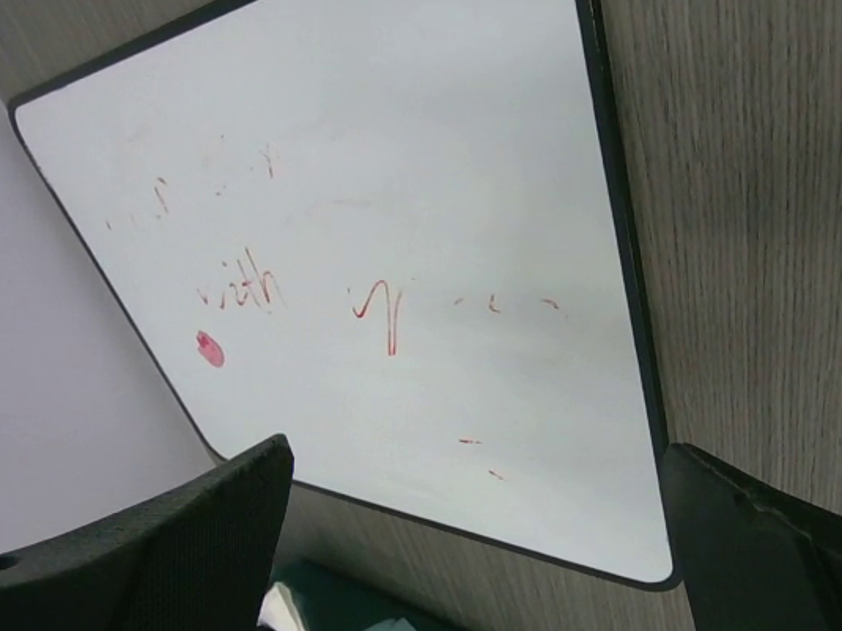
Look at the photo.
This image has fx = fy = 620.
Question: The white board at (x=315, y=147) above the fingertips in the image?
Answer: yes

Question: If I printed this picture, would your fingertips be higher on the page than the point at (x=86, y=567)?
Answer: yes

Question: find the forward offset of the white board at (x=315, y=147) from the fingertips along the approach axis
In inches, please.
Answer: 6.5

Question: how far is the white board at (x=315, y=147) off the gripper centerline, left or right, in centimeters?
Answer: left: 7.4

